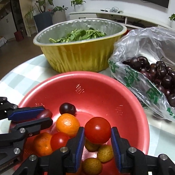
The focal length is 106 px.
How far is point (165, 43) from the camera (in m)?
0.173
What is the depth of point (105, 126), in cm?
11.3
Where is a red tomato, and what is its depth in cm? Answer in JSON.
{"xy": [97, 130], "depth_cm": 11.0}
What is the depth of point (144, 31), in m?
0.171
